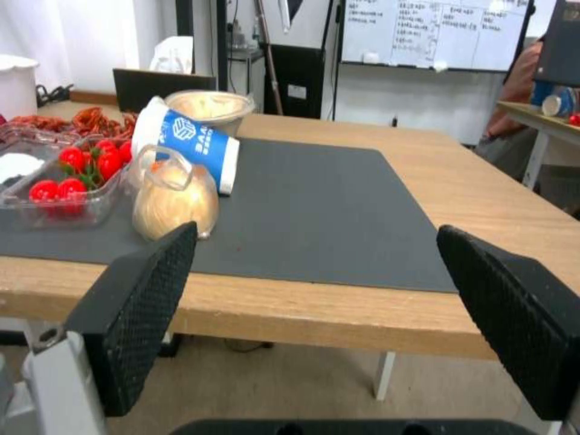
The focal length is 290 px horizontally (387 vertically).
Seen from the camera, which is farther off, the spot at pixel (449, 379) or the tabletop @ (484, 199)? Tell me briefly.
The spot at pixel (449, 379).

Which object has the greater depth, the spot at pixel (451, 127) or the spot at pixel (521, 133)? Answer in a sentence.
It's the spot at pixel (451, 127).

What's the distance between the spot at pixel (492, 225) and the tabletop @ (484, 199)? Tell me briefly.
Just about 0.072m.

Looking at this photo, what's the depth of the spot at pixel (492, 225)? Tell me briefly.
Estimated at 0.347m.

Identify whichever of the spot at pixel (435, 370) and the spot at pixel (65, 293) lies farther from the camera. Answer in a sentence.
The spot at pixel (435, 370), it's more distant.

